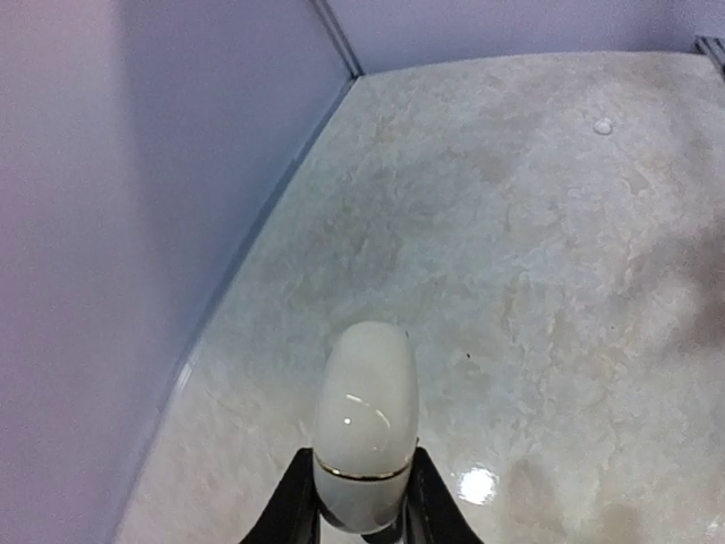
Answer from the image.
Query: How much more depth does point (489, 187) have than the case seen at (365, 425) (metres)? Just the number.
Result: 0.36
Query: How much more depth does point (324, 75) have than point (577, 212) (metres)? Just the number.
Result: 0.37
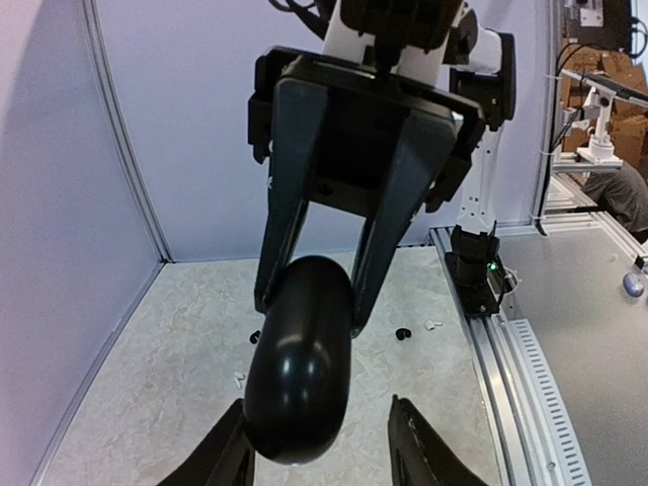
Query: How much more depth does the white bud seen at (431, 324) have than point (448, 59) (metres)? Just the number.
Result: 0.37
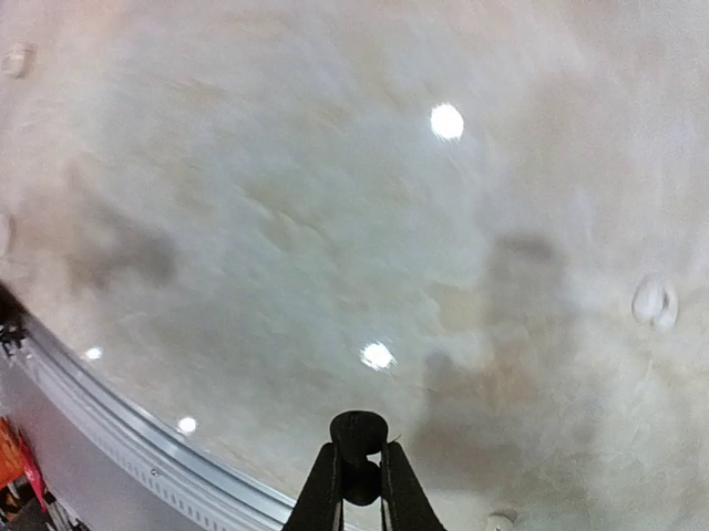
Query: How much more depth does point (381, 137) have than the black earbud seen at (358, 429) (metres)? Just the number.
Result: 0.09
